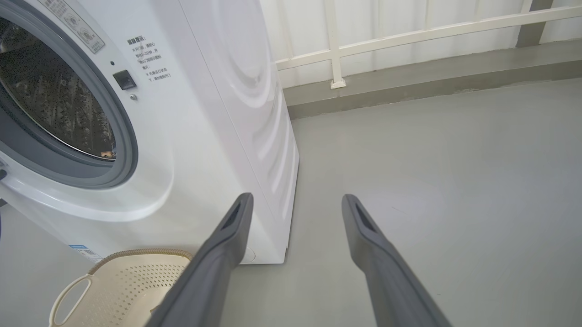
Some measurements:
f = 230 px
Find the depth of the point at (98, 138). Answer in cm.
49.5 centimetres
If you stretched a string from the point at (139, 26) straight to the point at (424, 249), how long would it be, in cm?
58.1 centimetres
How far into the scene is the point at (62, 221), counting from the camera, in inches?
18.8 inches
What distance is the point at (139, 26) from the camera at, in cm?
21.4 centimetres
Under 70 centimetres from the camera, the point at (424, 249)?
Yes
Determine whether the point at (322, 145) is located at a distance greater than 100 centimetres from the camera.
No
